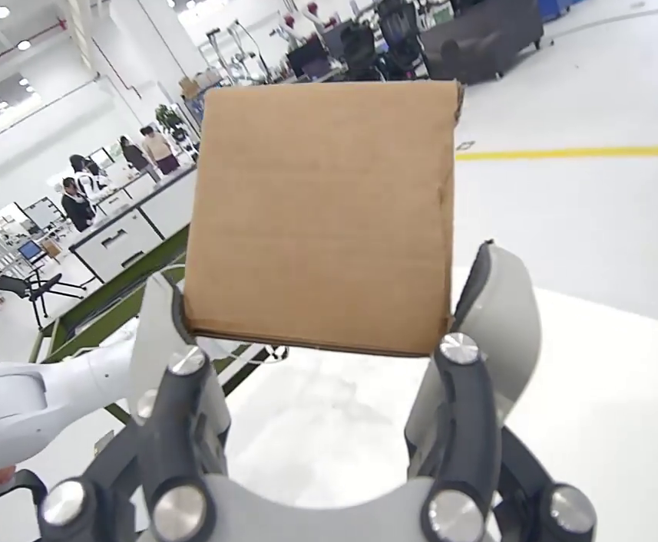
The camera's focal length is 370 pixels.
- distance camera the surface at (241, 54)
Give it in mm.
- 5390 mm from the camera.
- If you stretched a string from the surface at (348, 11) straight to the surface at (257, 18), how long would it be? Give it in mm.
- Around 1448 mm, point to point.
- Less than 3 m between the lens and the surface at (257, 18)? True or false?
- false
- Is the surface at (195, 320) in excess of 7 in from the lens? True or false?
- false
